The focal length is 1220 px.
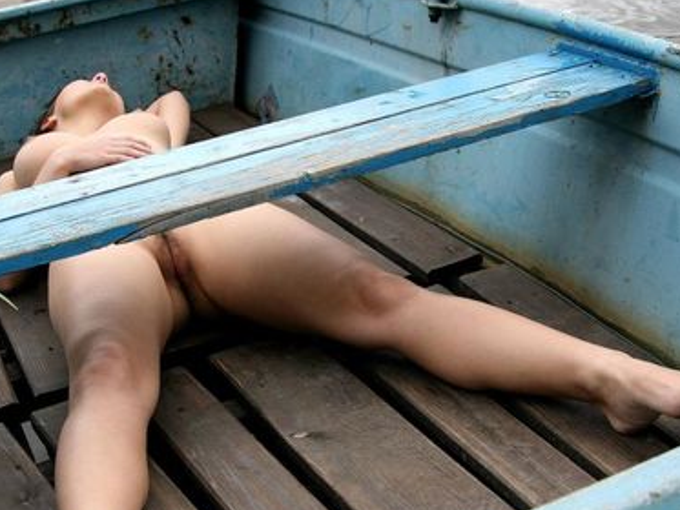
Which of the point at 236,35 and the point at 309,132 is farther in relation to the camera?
the point at 236,35

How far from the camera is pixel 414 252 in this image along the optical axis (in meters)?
2.79

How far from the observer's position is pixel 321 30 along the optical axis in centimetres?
358

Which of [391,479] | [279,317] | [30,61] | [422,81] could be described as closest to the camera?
[391,479]

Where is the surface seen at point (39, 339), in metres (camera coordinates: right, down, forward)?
(-0.65, 0.18, 2.63)

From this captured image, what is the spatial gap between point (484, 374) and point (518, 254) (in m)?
0.70

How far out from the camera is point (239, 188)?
81.2 inches

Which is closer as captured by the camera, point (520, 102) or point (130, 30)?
point (520, 102)

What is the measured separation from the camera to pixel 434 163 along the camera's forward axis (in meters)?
3.06

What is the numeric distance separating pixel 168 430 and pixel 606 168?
1051 mm

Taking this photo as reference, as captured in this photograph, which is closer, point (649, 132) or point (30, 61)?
point (649, 132)

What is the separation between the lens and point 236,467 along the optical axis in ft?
6.93

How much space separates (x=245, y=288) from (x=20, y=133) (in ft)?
5.51

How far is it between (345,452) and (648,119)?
0.92 meters

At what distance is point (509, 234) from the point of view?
9.24ft

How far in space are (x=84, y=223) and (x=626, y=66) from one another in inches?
44.6

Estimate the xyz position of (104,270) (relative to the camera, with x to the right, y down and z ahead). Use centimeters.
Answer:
(-44, 3, 232)

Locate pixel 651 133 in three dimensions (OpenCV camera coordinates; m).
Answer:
(0.62, -0.24, 2.41)

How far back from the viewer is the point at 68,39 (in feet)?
12.4

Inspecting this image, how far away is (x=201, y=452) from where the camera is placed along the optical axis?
2.16 meters

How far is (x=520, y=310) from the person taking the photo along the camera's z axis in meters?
2.53

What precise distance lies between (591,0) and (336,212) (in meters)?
4.63

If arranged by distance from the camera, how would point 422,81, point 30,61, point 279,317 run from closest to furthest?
point 279,317 < point 422,81 < point 30,61
